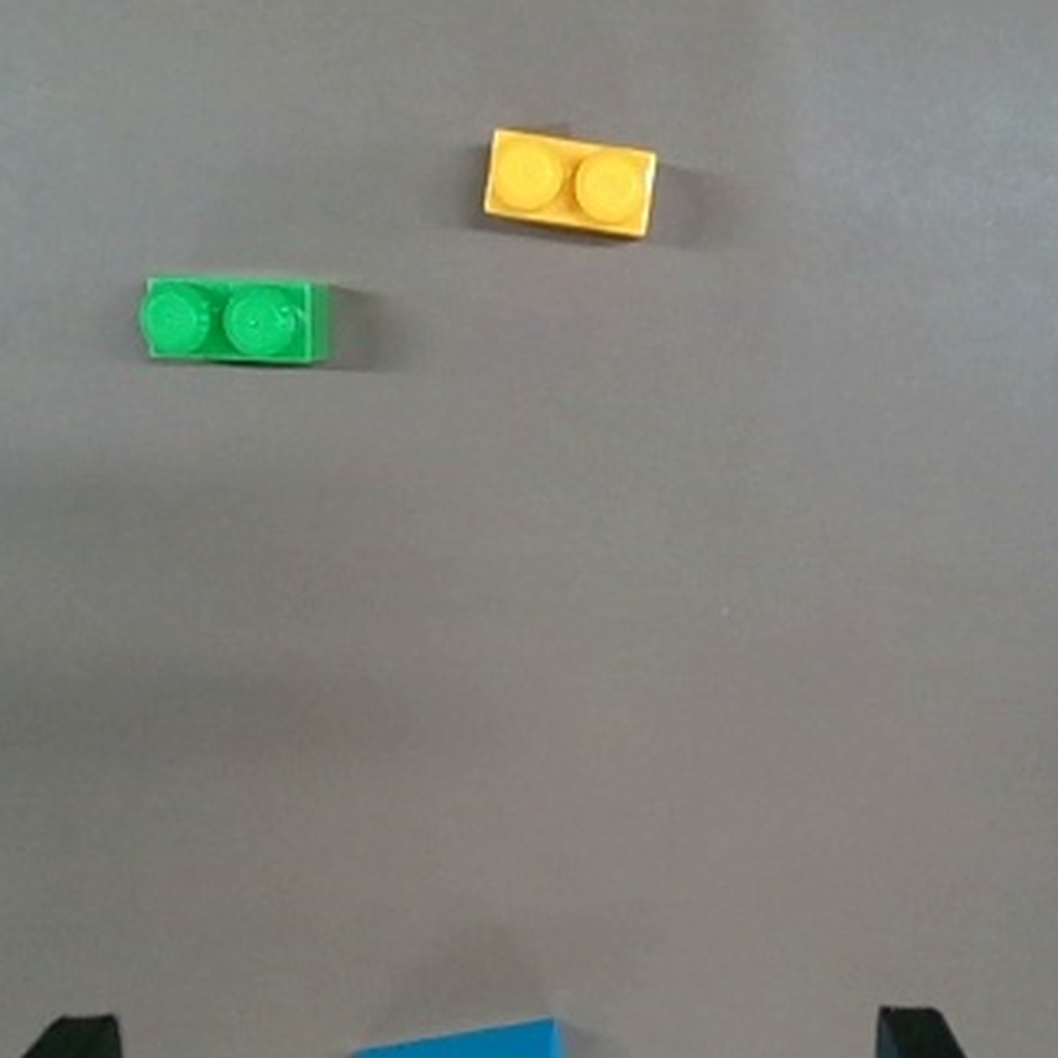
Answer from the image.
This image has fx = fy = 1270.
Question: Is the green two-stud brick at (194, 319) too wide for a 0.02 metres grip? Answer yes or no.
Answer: yes

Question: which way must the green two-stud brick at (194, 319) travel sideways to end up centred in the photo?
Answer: right

